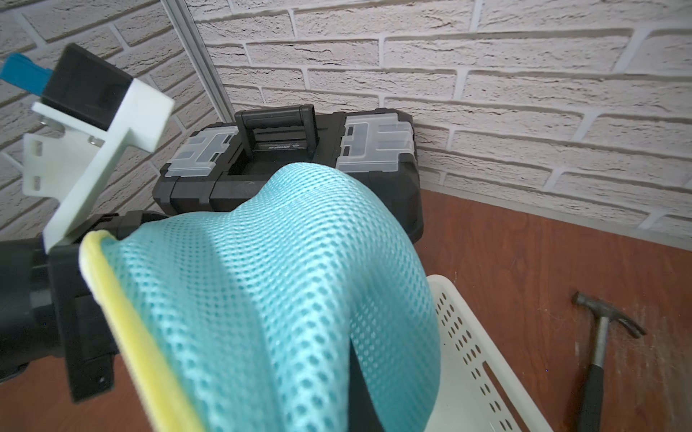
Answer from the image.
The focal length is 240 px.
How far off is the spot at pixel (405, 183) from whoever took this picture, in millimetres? 292 mm
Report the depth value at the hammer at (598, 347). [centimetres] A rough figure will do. 29 cm
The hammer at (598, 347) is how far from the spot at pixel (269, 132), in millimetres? 502 mm
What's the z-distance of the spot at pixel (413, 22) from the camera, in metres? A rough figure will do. 0.37 m
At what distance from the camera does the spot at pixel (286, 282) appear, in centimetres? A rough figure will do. 8 cm
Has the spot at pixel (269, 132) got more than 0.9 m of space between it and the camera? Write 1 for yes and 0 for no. 0
